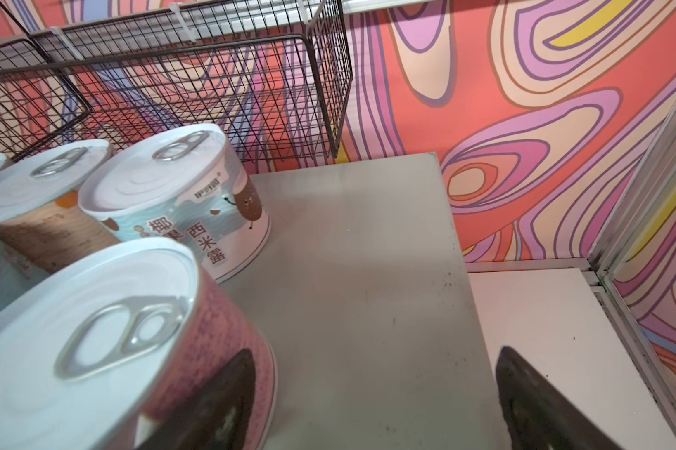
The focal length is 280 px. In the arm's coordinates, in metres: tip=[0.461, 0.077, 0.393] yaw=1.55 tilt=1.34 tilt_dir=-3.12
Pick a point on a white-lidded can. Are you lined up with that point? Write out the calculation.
White-lidded can: at (60, 239)
Where the gripper would land if lowered straight down: (378, 394)
Offset right in the picture ≈ -0.170 m
Offset up in the picture ≈ 0.066 m
Picture right, in the arm's axes = (cos(yaw), sin(yaw)) = (cos(1.55), sin(1.55)) = (0.021, 1.000)
Picture up, in the arm's axes = (-sin(yaw), cos(yaw)) = (-1.000, 0.021)
Move = offset right · picture right + offset up · picture up = -0.170 · (0.021, 1.000) + 0.066 · (-1.000, 0.021) = (-0.070, -0.169) m
New position = tip + move = (0.461, 0.077) + (-0.070, -0.169) = (0.391, -0.092) m
Length of the move = √((-0.070)² + (-0.169)²) = 0.183 m
Lined up (within 0.02 m)? 0.183 ≥ 0.02, so no
